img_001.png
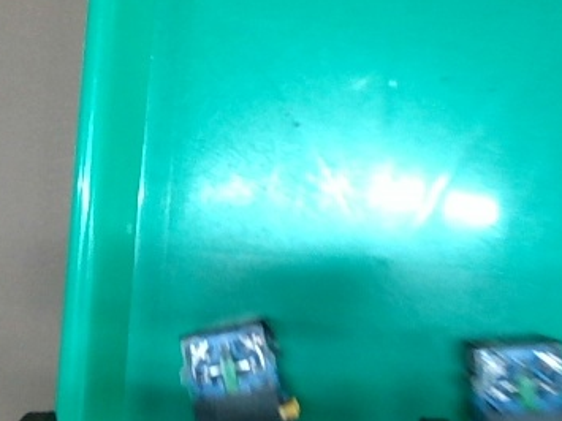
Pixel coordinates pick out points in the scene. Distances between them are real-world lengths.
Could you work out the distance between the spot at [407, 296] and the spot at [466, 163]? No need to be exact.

61 mm or so.

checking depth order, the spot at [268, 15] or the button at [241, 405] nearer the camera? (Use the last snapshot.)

The button at [241, 405] is closer to the camera.

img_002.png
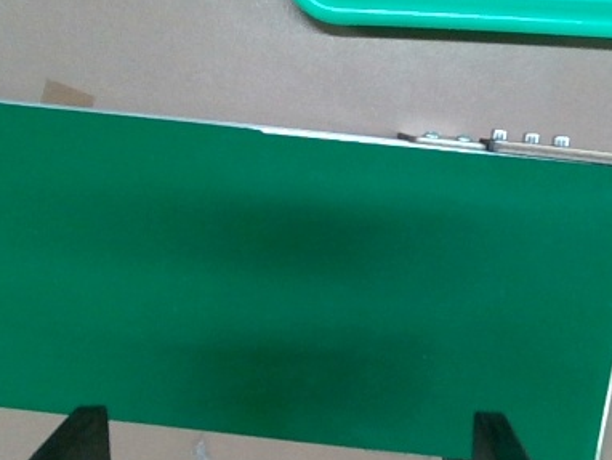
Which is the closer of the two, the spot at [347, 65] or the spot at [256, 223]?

The spot at [256, 223] sits closer.

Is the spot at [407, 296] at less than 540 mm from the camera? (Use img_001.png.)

yes

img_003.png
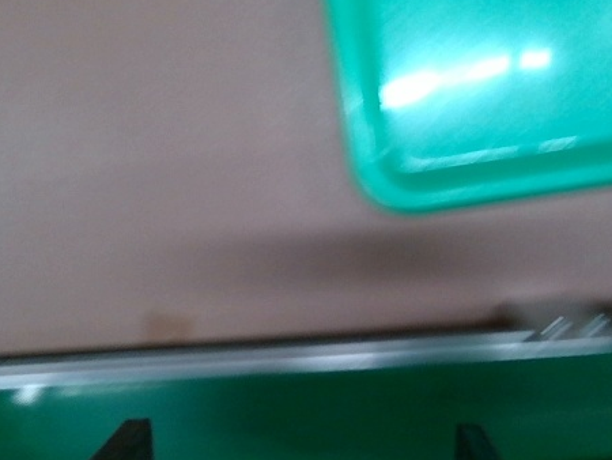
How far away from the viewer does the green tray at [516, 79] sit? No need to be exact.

Somewhere near 254 mm.

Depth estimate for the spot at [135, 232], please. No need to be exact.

Looks like 302 mm.

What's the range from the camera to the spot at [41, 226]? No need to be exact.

Somewhere near 313 mm.

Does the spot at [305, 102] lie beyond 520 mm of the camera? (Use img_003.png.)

no

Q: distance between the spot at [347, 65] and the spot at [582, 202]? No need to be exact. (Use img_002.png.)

About 144 mm apart.

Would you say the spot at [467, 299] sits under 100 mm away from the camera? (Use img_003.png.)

no

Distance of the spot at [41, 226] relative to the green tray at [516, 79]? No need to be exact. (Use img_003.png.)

The distance is about 272 mm.

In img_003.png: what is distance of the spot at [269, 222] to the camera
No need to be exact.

Looks like 287 mm.

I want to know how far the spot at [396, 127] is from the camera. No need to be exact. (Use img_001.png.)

Depth: 260 mm.

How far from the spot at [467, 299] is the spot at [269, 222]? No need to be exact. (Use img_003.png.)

It comes to 113 mm.

